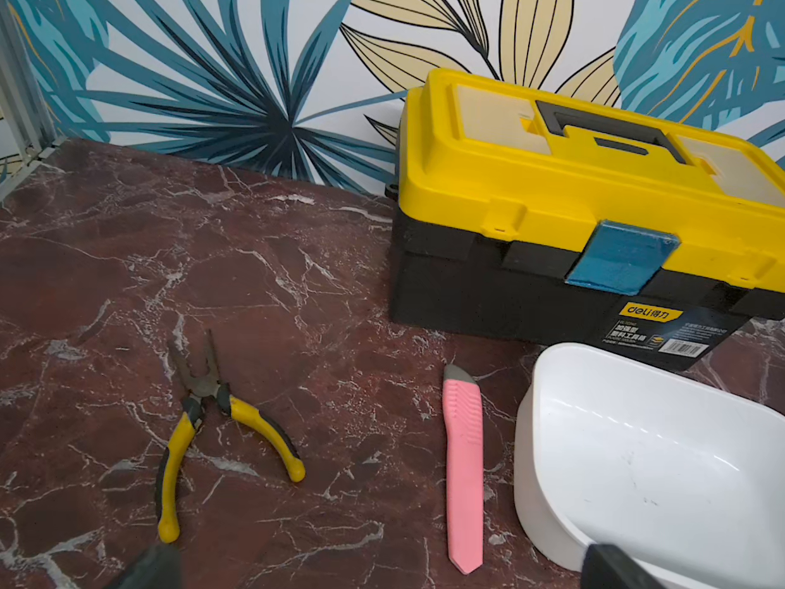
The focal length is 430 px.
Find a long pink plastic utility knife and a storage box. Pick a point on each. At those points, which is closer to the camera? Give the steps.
Long pink plastic utility knife: pixel (462, 393), depth ≈ 37.2 cm
Storage box: pixel (618, 230), depth ≈ 31.5 cm
Depths: 31.5 < 37.2
Closer: storage box
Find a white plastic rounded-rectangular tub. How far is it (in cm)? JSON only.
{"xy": [656, 464], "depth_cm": 37.4}
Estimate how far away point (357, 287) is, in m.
0.45
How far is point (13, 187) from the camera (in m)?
0.45
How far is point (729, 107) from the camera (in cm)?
51.5
